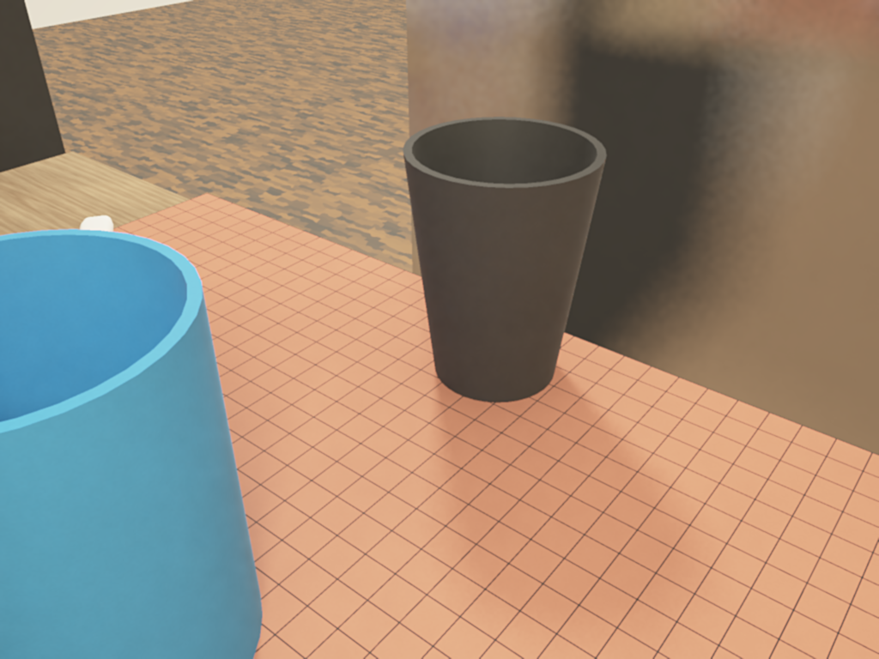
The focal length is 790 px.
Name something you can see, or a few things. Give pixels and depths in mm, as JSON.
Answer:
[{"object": "cup", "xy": [500, 245], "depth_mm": 252}]

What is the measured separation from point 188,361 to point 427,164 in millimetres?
154

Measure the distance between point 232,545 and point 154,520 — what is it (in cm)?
3.4

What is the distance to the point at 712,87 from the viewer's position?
0.593 metres

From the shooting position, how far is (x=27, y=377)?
204mm

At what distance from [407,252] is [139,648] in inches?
74.69

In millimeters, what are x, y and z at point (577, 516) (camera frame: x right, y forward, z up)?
(43, 248, -59)

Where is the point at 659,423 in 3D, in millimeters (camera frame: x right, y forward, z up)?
(80, 286, -34)

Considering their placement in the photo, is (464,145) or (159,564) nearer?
(159,564)

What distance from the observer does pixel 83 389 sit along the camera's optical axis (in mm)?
212

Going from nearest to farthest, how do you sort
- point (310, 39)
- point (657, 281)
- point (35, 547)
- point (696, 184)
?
point (35, 547) → point (696, 184) → point (657, 281) → point (310, 39)

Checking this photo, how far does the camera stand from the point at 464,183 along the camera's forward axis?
0.242 metres

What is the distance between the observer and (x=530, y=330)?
0.277 meters

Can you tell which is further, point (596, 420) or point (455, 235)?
point (596, 420)

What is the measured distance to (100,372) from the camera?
0.210 meters

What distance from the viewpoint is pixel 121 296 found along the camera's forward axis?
195 mm

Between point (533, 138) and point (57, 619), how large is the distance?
220 millimetres

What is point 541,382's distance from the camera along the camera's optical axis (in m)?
0.299
